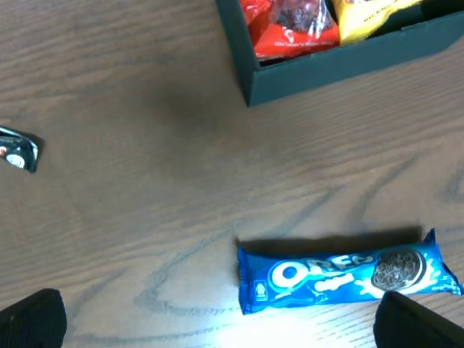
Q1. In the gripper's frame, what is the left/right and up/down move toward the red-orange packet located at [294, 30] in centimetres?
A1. right: 6.4 cm, up: 6.6 cm

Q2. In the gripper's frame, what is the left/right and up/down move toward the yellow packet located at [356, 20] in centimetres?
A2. right: 11.9 cm, up: 7.4 cm

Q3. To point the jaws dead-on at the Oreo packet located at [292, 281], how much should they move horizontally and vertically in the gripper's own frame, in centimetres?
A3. right: 6.2 cm, down: 11.9 cm

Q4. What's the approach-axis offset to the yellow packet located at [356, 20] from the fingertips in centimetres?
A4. 24.9 cm

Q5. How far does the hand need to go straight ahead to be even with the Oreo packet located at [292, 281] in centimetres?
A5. 14.5 cm

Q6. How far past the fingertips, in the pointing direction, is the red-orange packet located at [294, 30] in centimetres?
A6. 24.0 cm

